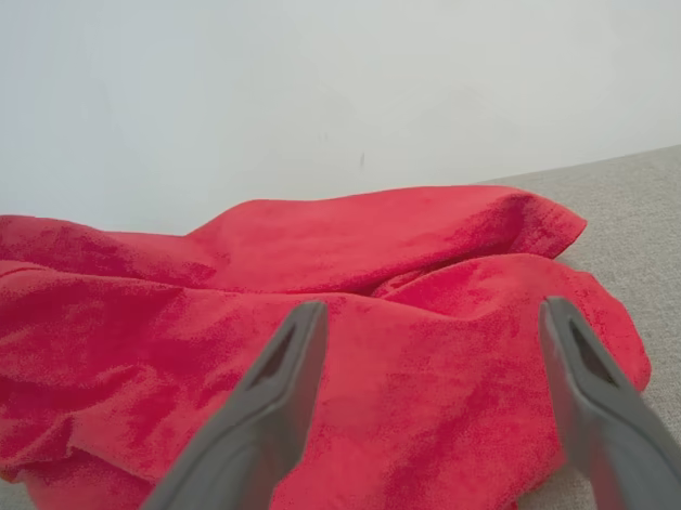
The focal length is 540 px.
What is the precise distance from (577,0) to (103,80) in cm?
52.4

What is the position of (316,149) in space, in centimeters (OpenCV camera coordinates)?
(-2.5, -12.3, 65.2)

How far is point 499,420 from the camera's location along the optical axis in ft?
0.542

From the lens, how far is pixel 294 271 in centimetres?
26.3

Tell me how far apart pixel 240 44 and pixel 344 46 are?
11.2 cm

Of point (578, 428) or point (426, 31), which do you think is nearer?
point (578, 428)

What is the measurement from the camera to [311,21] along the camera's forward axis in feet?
1.950

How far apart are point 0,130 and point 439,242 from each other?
0.665 m

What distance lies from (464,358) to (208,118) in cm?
55.8

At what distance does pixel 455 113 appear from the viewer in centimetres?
59.9

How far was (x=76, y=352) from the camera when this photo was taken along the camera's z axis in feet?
0.831

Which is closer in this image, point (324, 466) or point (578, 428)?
point (578, 428)

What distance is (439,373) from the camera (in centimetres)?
17.4

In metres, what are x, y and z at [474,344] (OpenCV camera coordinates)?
(0.045, 0.030, 0.173)

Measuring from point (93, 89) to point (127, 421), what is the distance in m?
0.543

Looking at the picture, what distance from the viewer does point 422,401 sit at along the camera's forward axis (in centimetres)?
17.3

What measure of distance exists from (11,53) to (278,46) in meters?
0.302

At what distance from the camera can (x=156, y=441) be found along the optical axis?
0.226 m

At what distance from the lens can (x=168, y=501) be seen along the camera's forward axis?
70 mm

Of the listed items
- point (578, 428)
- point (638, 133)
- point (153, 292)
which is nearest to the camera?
point (578, 428)

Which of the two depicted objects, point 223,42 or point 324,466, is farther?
point 223,42

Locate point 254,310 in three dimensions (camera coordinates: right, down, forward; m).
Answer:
(-0.036, 0.024, 0.241)

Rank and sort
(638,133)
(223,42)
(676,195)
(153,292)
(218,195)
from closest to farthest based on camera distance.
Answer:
(153,292) → (676,195) → (638,133) → (223,42) → (218,195)
